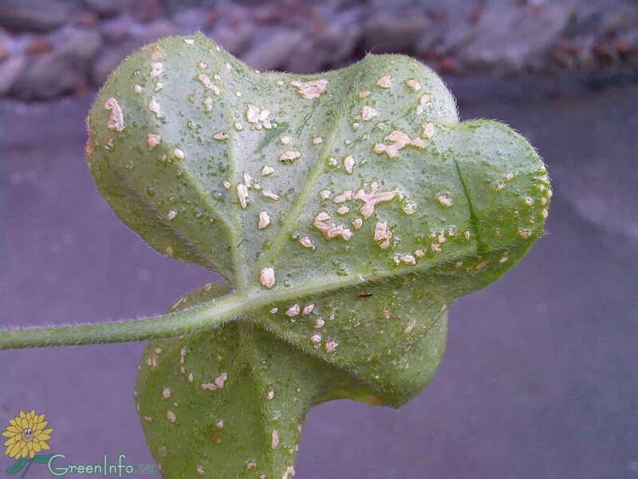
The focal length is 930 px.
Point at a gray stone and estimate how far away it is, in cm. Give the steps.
Position in the image: (60, 65)
Endpoints: (20, 97), (97, 33)
Size in the image = sqrt((97 - 20)^2 + (97 - 33)^2) = 100 px
True size ≈ 10.0 cm
Distance from the camera = focal length * true size / size in the image = 930 * 10.0 / 100 = 93.0 cm
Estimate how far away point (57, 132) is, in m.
0.932
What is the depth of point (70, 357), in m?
0.868
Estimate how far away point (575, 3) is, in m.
0.949
